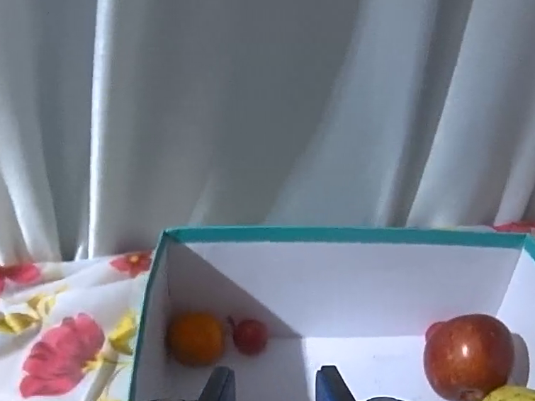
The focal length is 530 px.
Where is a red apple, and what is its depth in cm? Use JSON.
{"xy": [468, 353], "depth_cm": 34.8}
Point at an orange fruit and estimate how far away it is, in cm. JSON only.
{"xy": [197, 340], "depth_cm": 39.2}
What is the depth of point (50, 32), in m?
0.371
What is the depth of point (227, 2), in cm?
39.2
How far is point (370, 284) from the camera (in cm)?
40.8
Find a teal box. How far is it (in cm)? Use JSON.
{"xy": [350, 298], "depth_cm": 41.5}
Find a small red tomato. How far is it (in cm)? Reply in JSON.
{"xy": [248, 334], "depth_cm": 41.2}
